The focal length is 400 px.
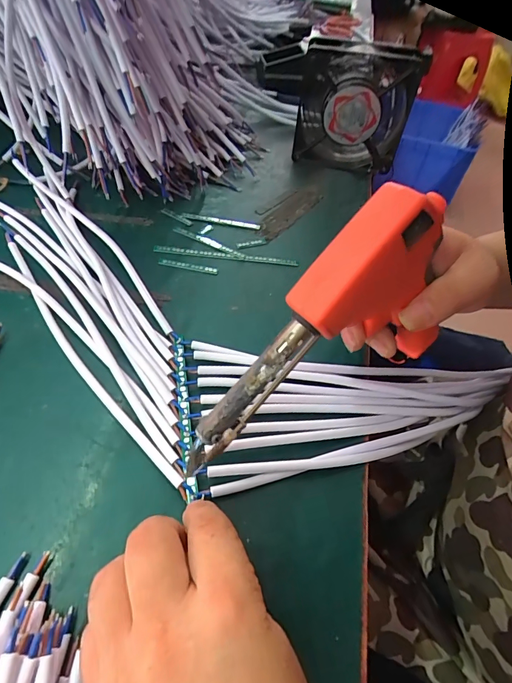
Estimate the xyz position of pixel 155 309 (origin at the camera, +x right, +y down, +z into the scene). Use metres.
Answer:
(-0.082, -0.026, 0.324)

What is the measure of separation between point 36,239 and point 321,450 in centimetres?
31.3

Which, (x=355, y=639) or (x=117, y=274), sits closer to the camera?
(x=355, y=639)

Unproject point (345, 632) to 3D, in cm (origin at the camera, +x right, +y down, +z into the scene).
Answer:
(4.6, 15.0, 20.5)

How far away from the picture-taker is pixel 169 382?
10.86 inches

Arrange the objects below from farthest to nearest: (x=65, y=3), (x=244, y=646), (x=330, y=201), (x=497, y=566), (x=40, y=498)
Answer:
(x=330, y=201), (x=65, y=3), (x=497, y=566), (x=40, y=498), (x=244, y=646)

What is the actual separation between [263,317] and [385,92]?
0.29 meters

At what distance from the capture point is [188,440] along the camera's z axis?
0.25 metres

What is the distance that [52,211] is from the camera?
0.39m

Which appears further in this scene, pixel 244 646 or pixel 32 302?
pixel 32 302

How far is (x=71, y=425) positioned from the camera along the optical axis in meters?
0.26

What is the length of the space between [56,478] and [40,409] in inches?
1.99

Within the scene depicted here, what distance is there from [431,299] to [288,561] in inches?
6.73

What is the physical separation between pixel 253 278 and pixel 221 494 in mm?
194

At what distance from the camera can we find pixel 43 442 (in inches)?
9.91

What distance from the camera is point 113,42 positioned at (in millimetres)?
327

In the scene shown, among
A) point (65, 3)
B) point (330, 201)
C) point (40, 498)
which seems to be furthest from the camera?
point (330, 201)

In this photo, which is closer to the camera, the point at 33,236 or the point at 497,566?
the point at 497,566

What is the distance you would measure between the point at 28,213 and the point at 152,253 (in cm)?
14.2

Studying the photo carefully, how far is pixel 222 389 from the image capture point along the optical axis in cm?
27.9

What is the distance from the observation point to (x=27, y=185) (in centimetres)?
41.6

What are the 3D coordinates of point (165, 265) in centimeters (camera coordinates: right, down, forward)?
(-8.2, -6.9, 36.2)

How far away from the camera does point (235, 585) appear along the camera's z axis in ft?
0.51
